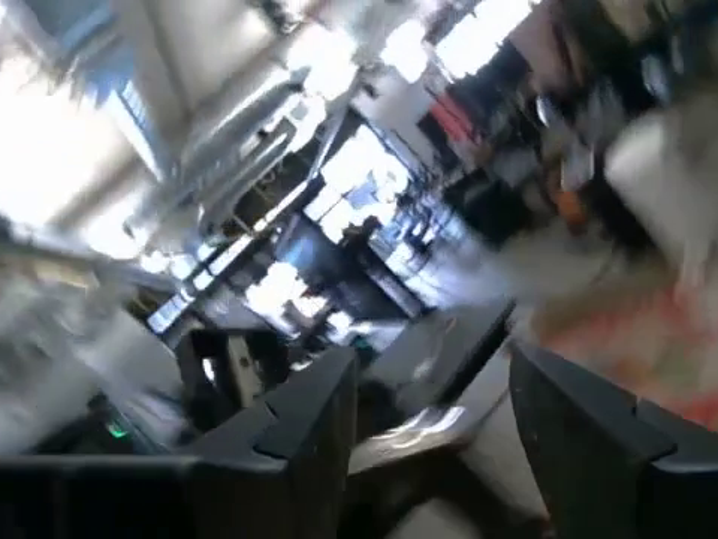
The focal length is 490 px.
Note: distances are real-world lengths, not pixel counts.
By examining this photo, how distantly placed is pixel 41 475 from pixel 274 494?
0.080ft

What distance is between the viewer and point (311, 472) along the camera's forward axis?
68 mm

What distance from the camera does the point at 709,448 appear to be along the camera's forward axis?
57 mm

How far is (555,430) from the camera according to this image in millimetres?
82

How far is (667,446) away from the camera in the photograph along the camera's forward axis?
0.191ft

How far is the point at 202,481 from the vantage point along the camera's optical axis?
38 millimetres

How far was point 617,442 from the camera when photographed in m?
0.064

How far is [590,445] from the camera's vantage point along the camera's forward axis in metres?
0.071

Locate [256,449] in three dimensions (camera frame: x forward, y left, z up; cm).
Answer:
(6.1, 1.3, -2.2)

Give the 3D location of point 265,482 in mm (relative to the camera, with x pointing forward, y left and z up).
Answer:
(52, 10, -23)

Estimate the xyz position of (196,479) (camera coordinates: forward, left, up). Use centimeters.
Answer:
(3.7, 1.2, -1.6)

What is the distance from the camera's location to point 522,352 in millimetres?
98

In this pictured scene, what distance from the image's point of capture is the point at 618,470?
6.4 cm
